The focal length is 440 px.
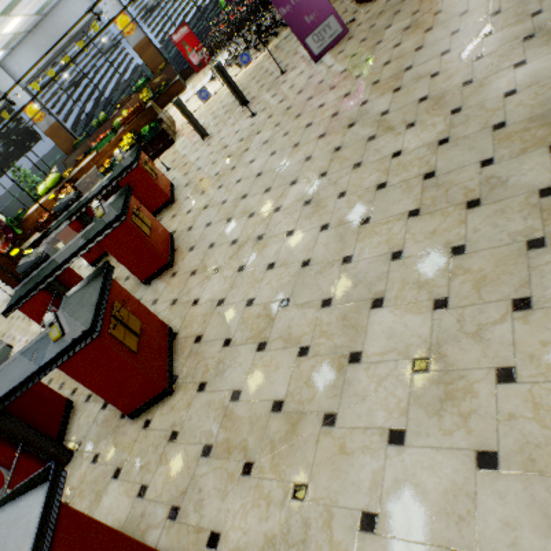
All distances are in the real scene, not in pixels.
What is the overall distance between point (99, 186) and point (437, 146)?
574cm

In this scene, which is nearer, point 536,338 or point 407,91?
point 536,338

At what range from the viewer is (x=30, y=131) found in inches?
687

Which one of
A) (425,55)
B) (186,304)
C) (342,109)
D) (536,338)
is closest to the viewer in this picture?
(536,338)

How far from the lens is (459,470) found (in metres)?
2.12

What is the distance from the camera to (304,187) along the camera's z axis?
497 cm

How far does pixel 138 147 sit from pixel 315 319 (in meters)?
5.63

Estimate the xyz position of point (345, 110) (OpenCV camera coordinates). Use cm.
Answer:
(87, -212, 573)

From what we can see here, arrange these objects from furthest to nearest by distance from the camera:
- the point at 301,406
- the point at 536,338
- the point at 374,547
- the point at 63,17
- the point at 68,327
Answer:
1. the point at 63,17
2. the point at 68,327
3. the point at 301,406
4. the point at 536,338
5. the point at 374,547

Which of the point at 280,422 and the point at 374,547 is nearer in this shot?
the point at 374,547

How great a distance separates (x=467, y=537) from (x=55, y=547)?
1857 millimetres

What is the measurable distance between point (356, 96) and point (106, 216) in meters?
3.63

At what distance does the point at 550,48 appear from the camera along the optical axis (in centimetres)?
397

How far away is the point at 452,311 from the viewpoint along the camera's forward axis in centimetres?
273

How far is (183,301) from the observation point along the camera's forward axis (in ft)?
16.0

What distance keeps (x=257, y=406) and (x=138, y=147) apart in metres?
5.93

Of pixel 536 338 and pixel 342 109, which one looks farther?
pixel 342 109

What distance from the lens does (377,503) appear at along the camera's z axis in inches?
87.7

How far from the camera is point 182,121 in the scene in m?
12.3

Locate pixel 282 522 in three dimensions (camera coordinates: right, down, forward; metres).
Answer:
(0.03, 1.35, 2.44)

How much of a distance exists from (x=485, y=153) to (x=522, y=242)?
1.07 meters

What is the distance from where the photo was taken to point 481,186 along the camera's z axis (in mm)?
3316

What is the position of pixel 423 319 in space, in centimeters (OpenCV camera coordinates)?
(90, 27, 281)
